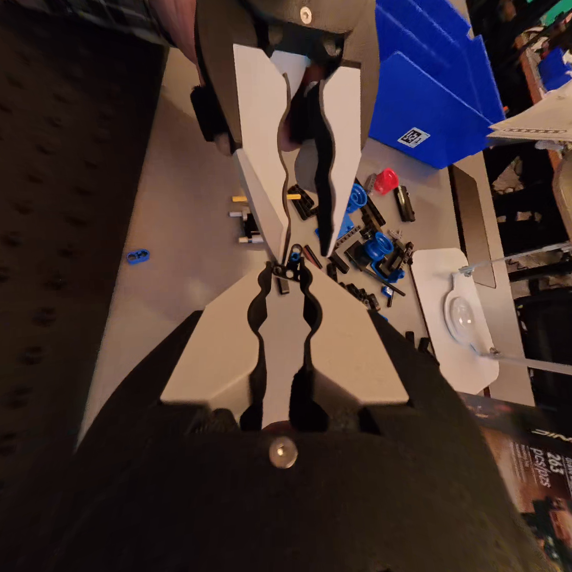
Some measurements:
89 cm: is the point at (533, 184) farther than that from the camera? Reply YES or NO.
YES
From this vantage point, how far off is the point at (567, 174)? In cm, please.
About 24.2 cm
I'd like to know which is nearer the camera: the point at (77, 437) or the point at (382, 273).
The point at (77, 437)
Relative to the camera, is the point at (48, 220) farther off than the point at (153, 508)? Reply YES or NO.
YES
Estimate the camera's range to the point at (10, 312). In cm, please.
About 13.4 cm
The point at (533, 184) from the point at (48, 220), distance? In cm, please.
About 207.2 cm
